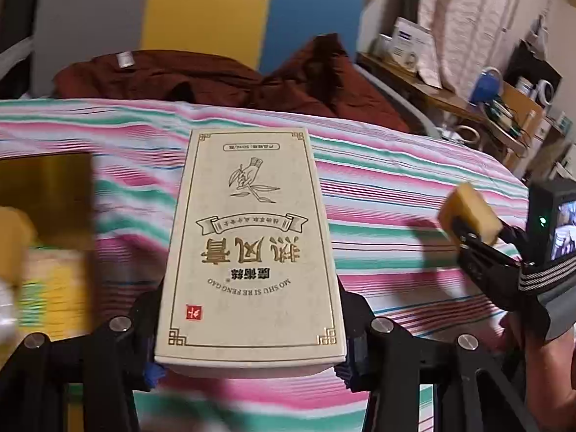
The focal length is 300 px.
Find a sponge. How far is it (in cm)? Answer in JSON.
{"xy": [470, 212], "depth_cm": 25.8}
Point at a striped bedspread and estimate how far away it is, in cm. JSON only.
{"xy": [374, 188], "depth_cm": 36.8}
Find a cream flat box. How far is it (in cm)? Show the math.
Position in the image: (252, 241)
Edge pixels: (168, 253), (332, 253)
Size in pixels = 332 - 168 = 164 px
Actual size ≈ 5.0 cm
Distance from the camera = focal length × actual size / size in pixels = 300 × 5.0 / 164 = 9.1 cm
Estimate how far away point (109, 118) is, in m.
0.351
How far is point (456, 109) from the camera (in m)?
0.961
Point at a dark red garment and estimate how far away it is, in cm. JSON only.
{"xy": [227, 80], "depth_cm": 85.7}
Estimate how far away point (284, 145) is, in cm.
12.0
